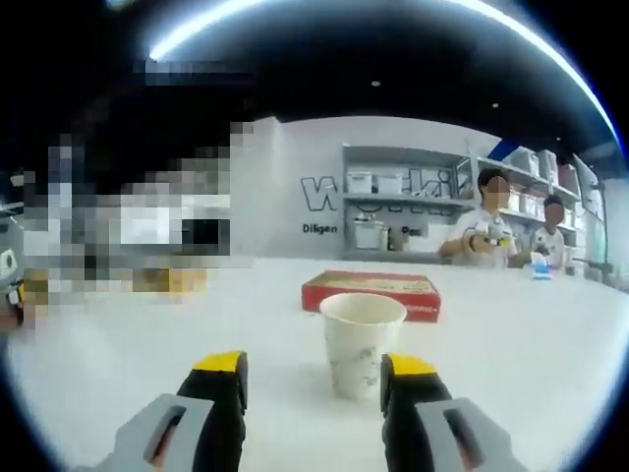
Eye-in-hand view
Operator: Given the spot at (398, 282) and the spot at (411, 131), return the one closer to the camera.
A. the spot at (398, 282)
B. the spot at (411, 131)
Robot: A.
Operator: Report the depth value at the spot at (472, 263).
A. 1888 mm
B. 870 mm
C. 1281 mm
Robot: B.
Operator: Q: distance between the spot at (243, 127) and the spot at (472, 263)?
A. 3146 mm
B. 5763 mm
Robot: A.
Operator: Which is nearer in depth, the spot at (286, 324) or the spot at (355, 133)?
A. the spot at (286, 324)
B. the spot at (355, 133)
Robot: A.
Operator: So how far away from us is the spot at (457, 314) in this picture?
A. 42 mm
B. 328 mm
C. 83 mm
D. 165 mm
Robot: B.
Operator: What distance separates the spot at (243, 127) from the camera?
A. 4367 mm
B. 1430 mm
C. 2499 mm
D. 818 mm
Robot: C.
